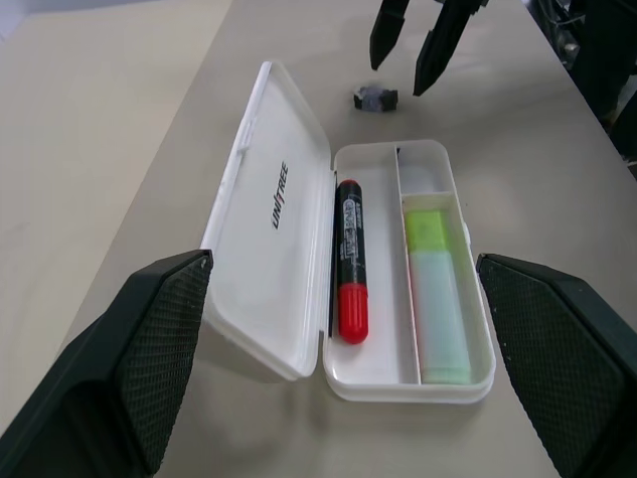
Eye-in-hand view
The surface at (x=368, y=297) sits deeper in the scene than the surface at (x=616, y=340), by 17.3 centimetres.
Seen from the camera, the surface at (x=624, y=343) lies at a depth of 6.1 centimetres.
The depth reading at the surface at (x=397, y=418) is 19.1 centimetres.
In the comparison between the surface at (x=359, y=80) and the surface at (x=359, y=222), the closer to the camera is the surface at (x=359, y=222).
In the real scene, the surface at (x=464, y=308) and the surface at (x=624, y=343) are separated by 16.4 centimetres, point to point.
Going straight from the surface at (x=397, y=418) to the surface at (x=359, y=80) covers 31.4 centimetres.
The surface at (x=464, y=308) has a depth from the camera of 22.0 centimetres.
